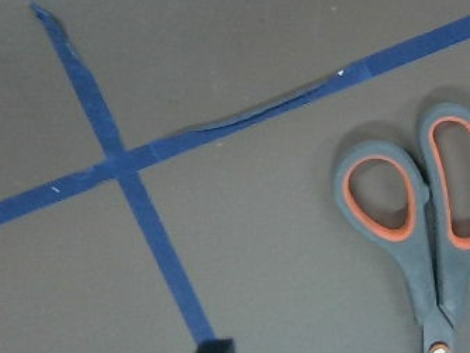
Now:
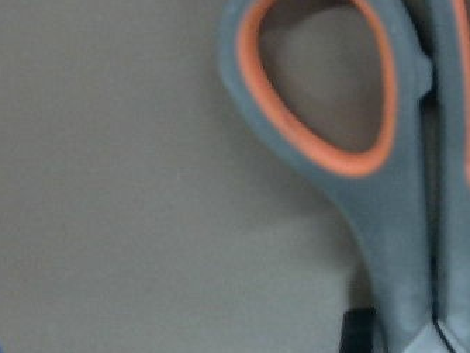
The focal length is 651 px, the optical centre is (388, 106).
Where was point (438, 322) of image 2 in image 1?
[440, 305]
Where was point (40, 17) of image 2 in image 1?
[243, 179]
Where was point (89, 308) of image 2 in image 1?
[266, 315]
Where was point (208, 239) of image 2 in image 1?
[325, 276]
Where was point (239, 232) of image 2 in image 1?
[340, 271]
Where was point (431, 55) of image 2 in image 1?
[428, 184]
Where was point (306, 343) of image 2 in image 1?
[374, 322]
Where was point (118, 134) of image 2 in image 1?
[281, 229]
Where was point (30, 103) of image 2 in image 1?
[238, 218]
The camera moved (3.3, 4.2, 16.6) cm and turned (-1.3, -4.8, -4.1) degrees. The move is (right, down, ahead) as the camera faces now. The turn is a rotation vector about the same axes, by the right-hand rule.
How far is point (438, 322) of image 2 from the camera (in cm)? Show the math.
In image 1: (440, 305)
Lens distortion: small
Corrected for the turn = (440, 305) rotated by (1.3, 4.8, 4.1) degrees = (481, 296)
Shift in x = 481 - 438 = 43 px
Pixels from centre = 481 - 388 = 93 px
Depth = (focal length * move right - pixels from centre * move ahead) / shift = (651 * 3.3 - 93 * 16.6) / 43 = (2148.3 - 1543.8) / 43 = 604.5 / 43 = 14.1 cm
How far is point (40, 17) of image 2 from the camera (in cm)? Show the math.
In image 1: (243, 179)
Lens distortion: small
Corrected for the turn = (243, 179) rotated by (1.3, 4.8, 4.1) degrees = (295, 155)
Shift in x = 295 - 40 = 255 px
Pixels from centre = 295 - 388 = -93 px
Depth = (focal length * move right - pixels from centre * move ahead) / shift = (651 * 3.3 - (-93) * 16.6) / 255 = (2148.3 - (-1543.8)) / 255 = 3692.1 / 255 = 14.5 cm
